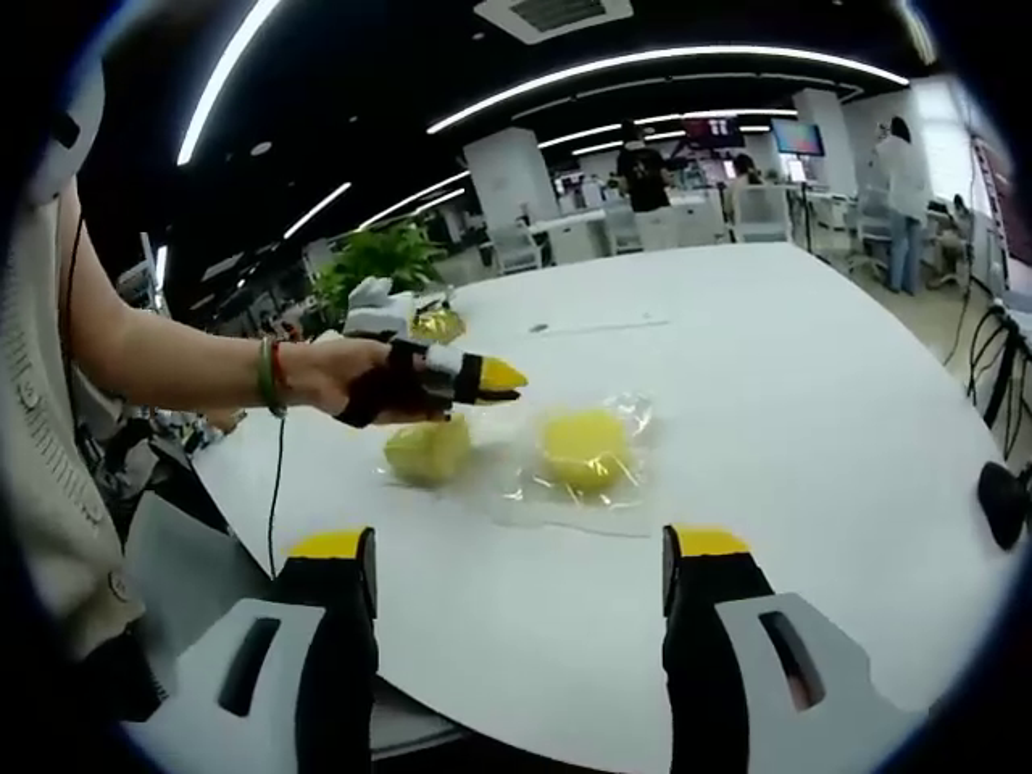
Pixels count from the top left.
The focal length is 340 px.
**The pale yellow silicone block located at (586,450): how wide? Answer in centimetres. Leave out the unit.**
7.6

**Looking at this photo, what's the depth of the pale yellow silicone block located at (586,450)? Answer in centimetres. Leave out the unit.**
28.0

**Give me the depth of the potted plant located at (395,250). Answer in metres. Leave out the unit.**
0.796

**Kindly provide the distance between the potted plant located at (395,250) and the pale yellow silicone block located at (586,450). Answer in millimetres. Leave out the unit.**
752

